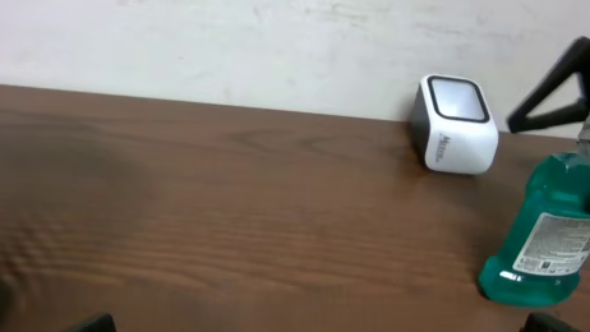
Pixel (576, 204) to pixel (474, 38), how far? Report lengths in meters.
0.367
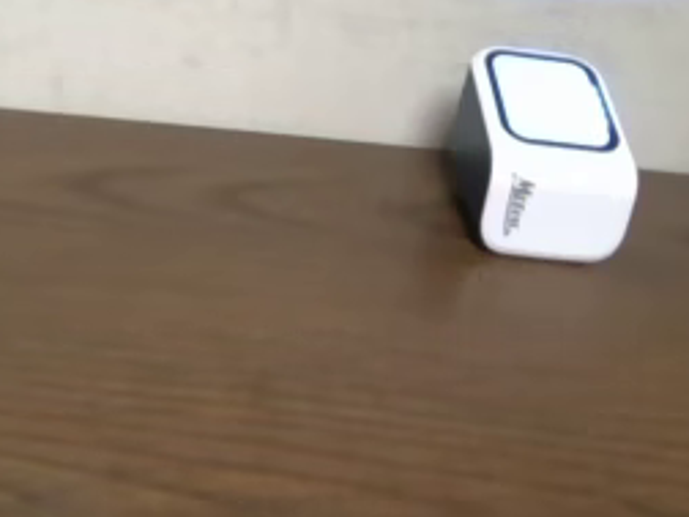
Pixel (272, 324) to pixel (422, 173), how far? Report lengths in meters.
0.221
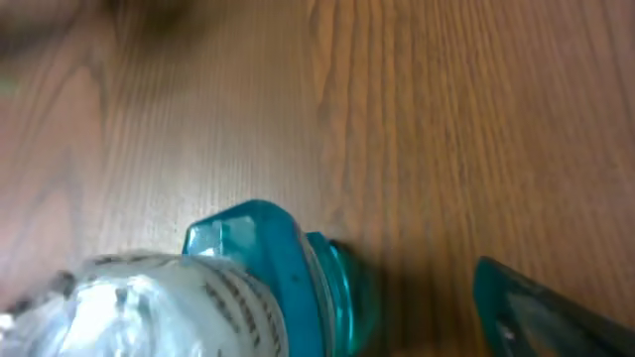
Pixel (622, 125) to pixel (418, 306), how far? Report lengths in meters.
0.169
